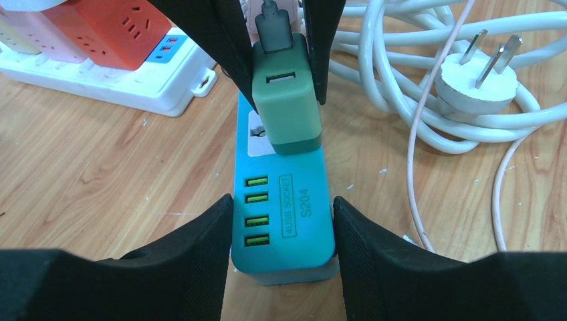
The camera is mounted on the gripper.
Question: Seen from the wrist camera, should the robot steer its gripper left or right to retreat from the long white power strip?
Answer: right

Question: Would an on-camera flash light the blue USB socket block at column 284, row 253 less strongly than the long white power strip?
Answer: no

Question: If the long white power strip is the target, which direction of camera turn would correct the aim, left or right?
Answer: left

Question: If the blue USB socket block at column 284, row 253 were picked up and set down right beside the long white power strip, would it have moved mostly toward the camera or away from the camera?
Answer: away from the camera

